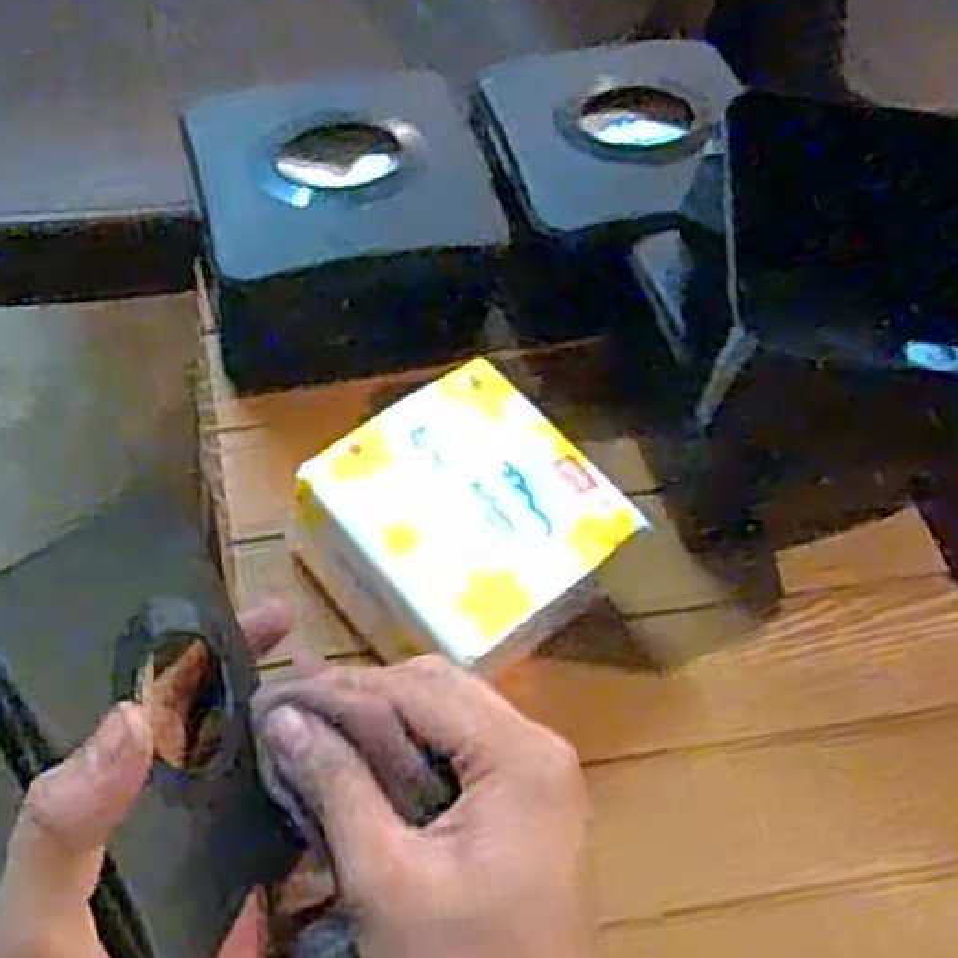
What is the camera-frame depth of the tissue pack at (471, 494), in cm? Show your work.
Opposite edges: (360, 424), (557, 632)
Actual span parallel to the image plane: about 11.1 cm
Apparent span = sqrt((557 - 360)^2 + (632 - 424)^2) = 286 px
Focal length: about 1250 px
Distance from the camera = focal length * actual span / apparent span = 1250 * 11.1 / 286 = 48.5 cm
